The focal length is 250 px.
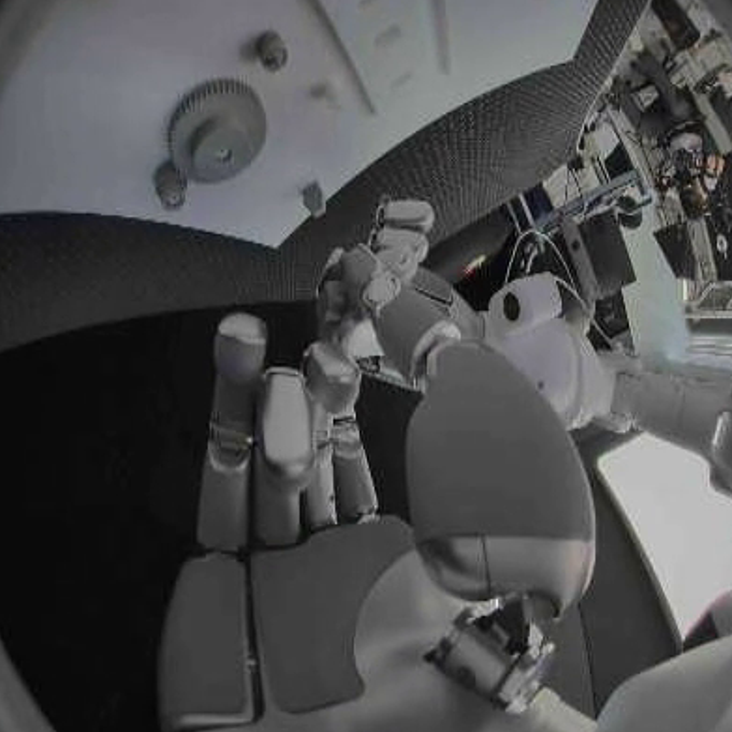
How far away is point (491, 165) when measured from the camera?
0.325 m

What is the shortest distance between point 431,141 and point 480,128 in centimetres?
6.7

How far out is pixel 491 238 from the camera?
1266mm

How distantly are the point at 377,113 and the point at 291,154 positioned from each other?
7.4 cm

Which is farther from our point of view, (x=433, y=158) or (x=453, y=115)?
(x=433, y=158)

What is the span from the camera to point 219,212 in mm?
178

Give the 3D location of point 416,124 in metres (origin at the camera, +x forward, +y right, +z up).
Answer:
(0.195, 0.045, 0.183)

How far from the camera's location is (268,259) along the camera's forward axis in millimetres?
297

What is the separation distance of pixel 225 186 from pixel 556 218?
4.150 ft

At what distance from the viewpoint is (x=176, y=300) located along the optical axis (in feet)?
0.801

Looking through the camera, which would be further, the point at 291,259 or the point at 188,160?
the point at 291,259

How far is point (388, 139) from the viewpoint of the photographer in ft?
0.662

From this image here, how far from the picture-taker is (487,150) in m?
0.282

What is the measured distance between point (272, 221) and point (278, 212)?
0.043 ft

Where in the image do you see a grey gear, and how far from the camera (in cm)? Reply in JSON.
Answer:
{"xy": [219, 130], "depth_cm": 10.0}

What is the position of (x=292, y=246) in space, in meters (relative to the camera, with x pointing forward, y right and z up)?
(0.303, -0.094, 0.123)

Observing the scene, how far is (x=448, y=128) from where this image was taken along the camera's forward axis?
217 mm

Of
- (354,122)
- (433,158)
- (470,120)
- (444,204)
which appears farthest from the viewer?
(444,204)
